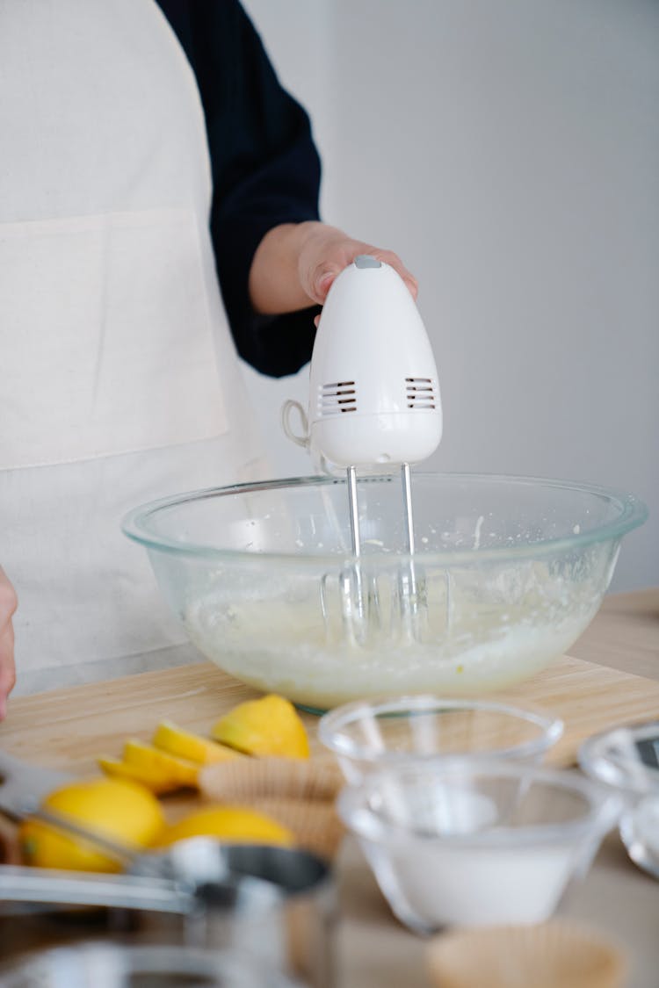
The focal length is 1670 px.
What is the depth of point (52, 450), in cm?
128.8
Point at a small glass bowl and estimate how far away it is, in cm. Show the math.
Position in the image: (476, 839)
Edge pixels: (359, 840), (614, 823)
Apparent span = sqrt((614 - 359)^2 + (840 - 823)^2) = 256 px
Actual span ≈ 10.4 cm
Distance from the camera = focal length * actual span / apparent span = 1670 * 10.4 / 256 = 67.8 cm
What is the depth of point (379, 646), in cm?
91.9
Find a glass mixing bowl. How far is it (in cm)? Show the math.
Position in the image: (388, 595)
Edge pixels: (159, 584), (610, 572)
Apparent span = sqrt((610 - 159)^2 + (584 - 572)^2) = 451 px
Actual span ≈ 26.2 cm
Distance from the camera = focal length * actual span / apparent span = 1670 * 26.2 / 451 = 97.0 cm
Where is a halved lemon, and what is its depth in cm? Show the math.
Position in the image: (228, 827)
Edge pixels: (166, 827), (292, 832)
Apparent span = sqrt((292 - 166)^2 + (832 - 827)^2) = 126 px
Actual span ≈ 5.2 cm
Distance from the camera = focal length * actual span / apparent span = 1670 * 5.2 / 126 = 68.9 cm
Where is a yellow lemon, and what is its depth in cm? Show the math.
Position in the image: (96, 816)
Edge pixels: (21, 847), (158, 803)
Apparent span = sqrt((158 - 21)^2 + (847 - 803)^2) = 144 px
Actual span ≈ 6.1 cm
Distance from the camera = focal length * actual span / apparent span = 1670 * 6.1 / 144 = 70.7 cm
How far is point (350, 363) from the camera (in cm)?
96.7
